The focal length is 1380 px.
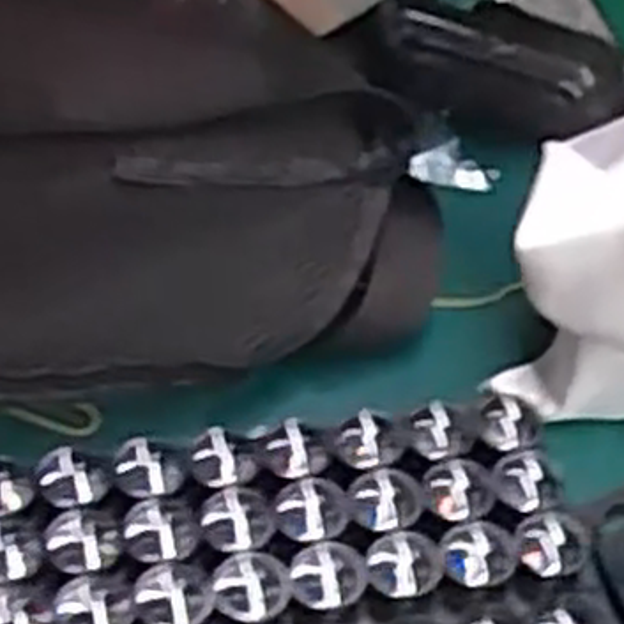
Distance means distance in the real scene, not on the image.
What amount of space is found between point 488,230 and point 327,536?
0.201 meters

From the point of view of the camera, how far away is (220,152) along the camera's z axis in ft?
1.719

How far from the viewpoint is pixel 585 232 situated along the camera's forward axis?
17.42 inches

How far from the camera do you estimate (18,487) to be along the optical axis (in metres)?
0.424

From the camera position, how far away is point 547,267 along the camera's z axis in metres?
0.461

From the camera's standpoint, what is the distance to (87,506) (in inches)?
16.44

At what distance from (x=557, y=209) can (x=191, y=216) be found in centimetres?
14.3

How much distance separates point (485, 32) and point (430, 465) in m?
0.240

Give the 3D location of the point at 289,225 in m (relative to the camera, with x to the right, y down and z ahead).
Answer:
(-0.009, -0.031, 0.520)

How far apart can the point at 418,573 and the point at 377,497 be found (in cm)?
2.8

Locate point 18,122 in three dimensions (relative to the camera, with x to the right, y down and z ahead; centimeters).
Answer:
(-11.5, -7.3, 55.2)

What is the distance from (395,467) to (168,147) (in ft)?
0.541

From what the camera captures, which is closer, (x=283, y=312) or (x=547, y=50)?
(x=283, y=312)

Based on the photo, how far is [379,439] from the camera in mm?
442

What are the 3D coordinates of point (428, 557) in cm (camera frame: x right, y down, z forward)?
(3.6, 7.4, 41.4)

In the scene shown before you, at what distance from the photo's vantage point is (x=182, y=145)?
1.725ft

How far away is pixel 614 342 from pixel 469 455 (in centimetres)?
7.2

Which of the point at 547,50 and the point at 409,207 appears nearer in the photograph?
the point at 409,207

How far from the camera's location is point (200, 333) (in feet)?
1.614

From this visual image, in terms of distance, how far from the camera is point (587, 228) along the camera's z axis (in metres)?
0.442
